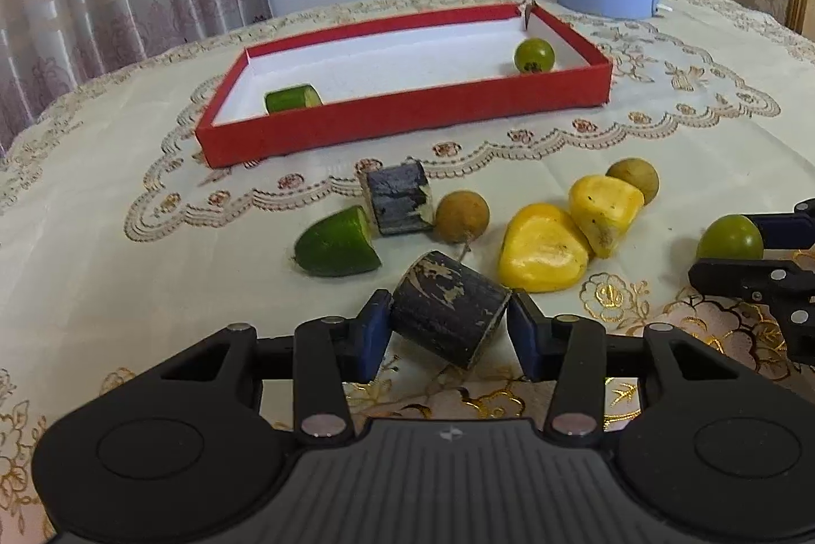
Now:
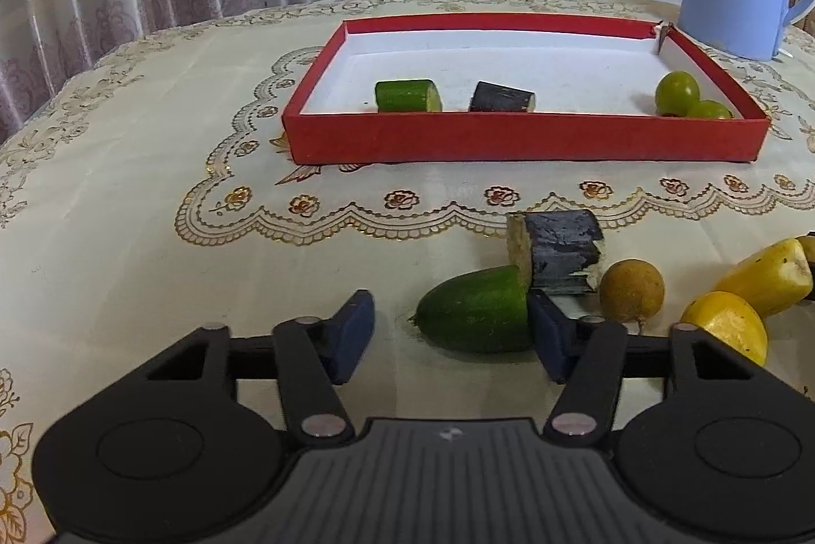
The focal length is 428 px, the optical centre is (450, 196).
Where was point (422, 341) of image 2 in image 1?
[304, 275]
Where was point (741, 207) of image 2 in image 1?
[587, 143]
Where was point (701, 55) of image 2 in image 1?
[556, 21]
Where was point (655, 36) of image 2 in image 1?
[520, 14]
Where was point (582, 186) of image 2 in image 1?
[435, 148]
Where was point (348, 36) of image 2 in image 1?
[250, 60]
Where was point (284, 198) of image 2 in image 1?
[204, 195]
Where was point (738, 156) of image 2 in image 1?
[586, 100]
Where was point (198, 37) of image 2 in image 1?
[126, 80]
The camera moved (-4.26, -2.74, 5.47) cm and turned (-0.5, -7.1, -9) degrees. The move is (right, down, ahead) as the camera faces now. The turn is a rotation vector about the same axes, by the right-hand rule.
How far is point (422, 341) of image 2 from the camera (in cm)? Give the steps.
In image 1: (304, 275)
Lens distortion: small
Without the rotation = (304, 275) rotated by (0.5, 7.1, 9) degrees = (351, 250)
Shift in y = 250 - 341 = -91 px
Pixels from centre = 250 - 196 = 54 px
Depth = (focal length * move down - pixels from centre * move ahead) / shift = (428 * (-2.74) - 54 * 5.47) / (-91) = (-1172.72 - 295.38) / (-91) = -1468.1 / (-91) = 16.1 cm
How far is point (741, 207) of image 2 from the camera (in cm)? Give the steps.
In image 1: (587, 143)
Lens distortion: too large to triangulate
Estimated depth: about 21.4 cm
